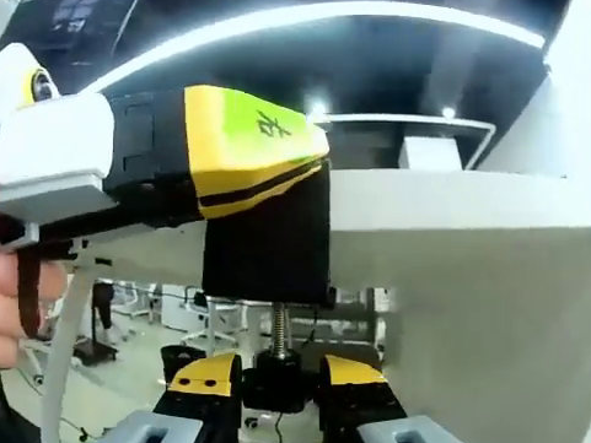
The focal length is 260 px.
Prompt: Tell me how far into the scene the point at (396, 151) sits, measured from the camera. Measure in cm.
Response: It's about 388.8 centimetres away.

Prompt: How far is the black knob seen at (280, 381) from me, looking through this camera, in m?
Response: That's 0.091 metres.

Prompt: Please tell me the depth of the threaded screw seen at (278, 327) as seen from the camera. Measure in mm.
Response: The threaded screw seen at (278, 327) sits about 102 millimetres away.

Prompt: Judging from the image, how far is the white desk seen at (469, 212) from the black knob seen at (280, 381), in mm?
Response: Approximately 99 millimetres.

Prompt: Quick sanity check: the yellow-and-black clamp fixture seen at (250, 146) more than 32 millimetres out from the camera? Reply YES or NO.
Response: YES

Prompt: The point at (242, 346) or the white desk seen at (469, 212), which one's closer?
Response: The white desk seen at (469, 212), by the look of it.

